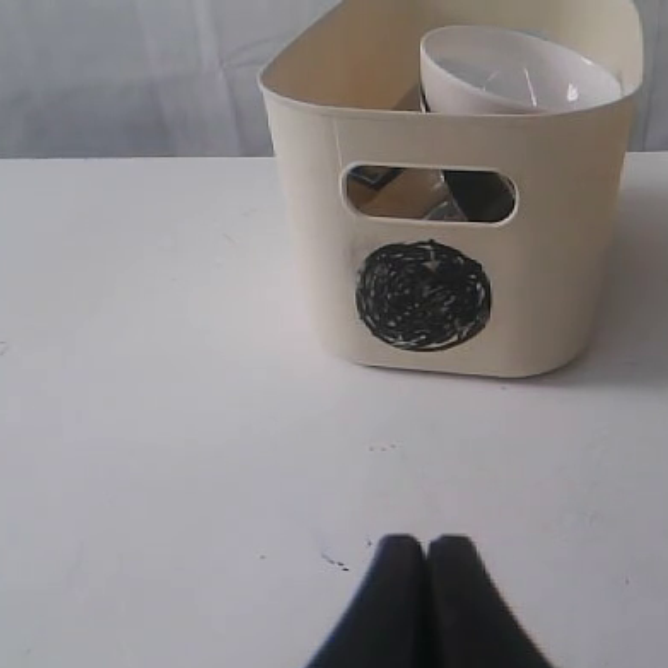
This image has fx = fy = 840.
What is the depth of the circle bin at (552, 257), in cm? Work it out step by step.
Actual size ≈ 15.3 cm
Edge pixels: (286, 189), (617, 189)
Size in pixels = 617 - 286 = 331 px
Depth = focal length × actual size / size in pixels = 840 × 15.3 / 331 = 38.8 cm
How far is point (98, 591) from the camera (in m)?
0.327
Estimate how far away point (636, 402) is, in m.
0.423
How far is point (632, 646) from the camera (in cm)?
30.1
